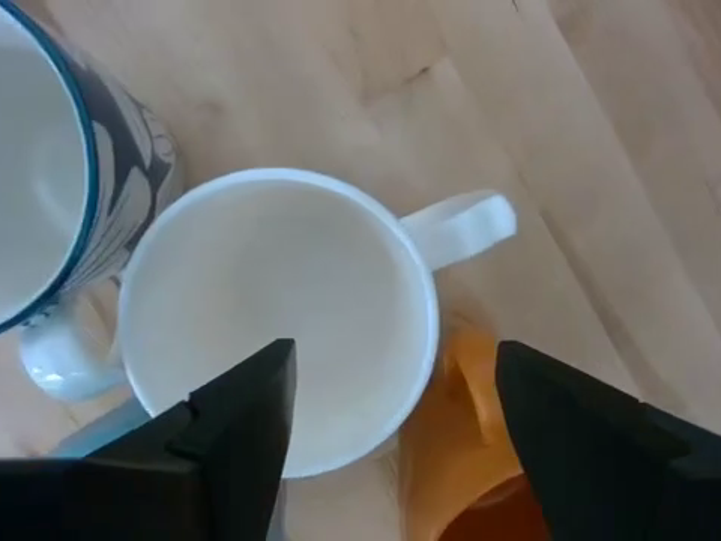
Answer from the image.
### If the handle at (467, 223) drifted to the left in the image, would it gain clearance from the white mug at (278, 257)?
no

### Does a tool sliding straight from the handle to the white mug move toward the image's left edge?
yes

